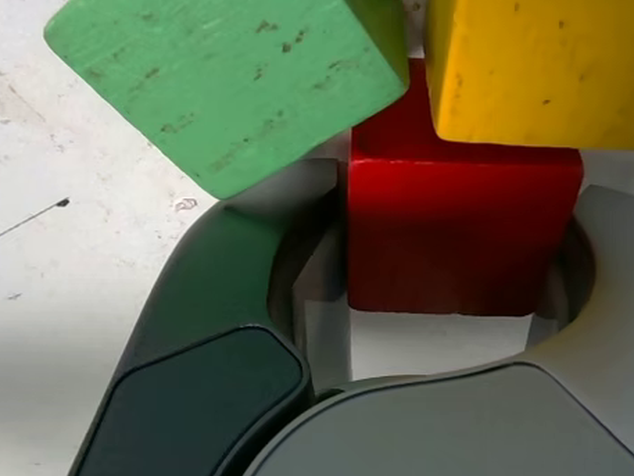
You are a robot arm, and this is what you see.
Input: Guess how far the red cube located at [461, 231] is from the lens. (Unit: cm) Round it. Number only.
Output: 10
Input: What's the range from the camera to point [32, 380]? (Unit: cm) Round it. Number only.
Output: 22
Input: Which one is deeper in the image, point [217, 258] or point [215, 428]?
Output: point [217, 258]
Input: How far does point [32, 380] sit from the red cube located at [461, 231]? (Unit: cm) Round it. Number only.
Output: 20
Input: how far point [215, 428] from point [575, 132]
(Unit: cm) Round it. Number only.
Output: 6
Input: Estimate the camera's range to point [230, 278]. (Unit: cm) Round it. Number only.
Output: 8
